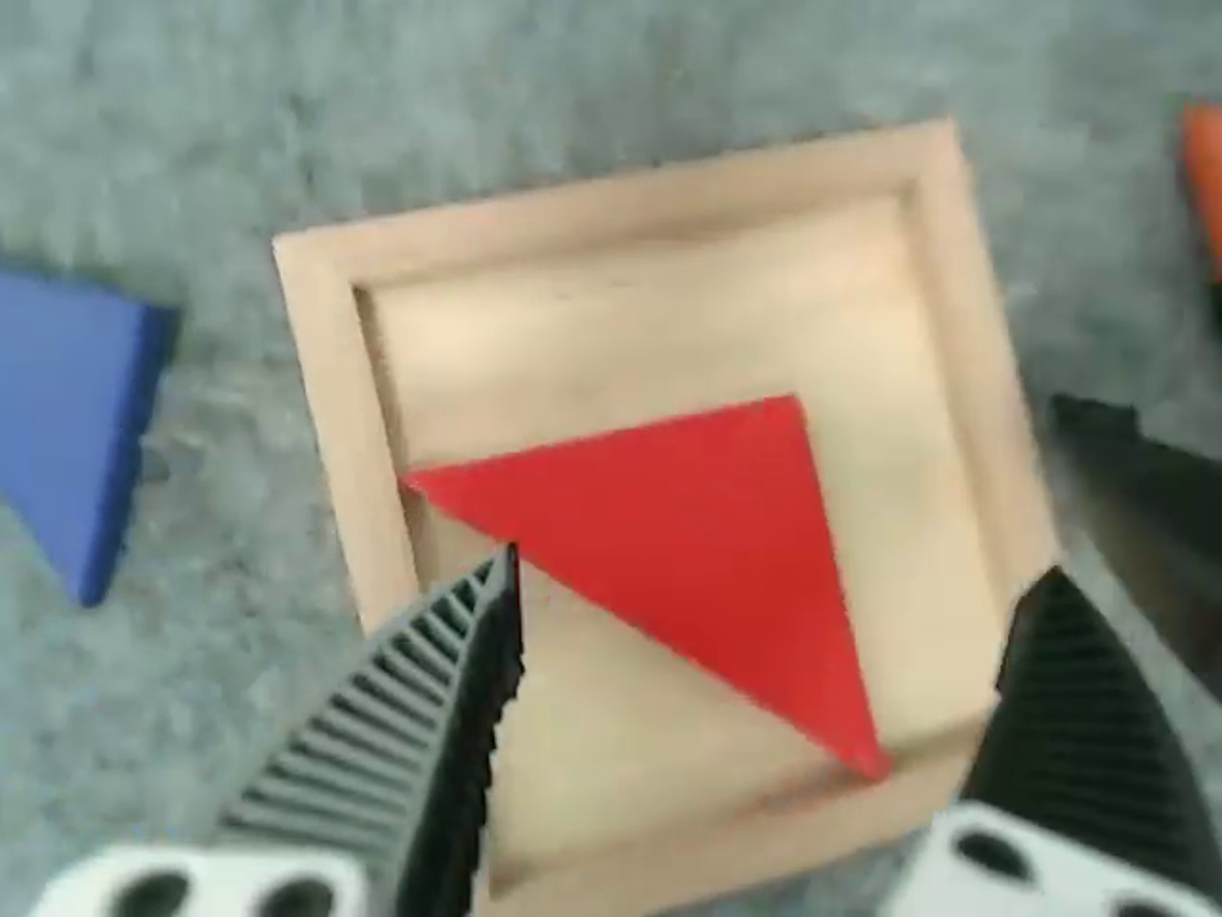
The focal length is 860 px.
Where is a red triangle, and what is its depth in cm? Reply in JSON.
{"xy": [709, 533], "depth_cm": 14.4}
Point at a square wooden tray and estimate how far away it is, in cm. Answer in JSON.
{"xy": [611, 190], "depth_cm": 14.6}
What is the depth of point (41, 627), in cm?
13.5
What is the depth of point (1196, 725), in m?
0.167
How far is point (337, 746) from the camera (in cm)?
8.7
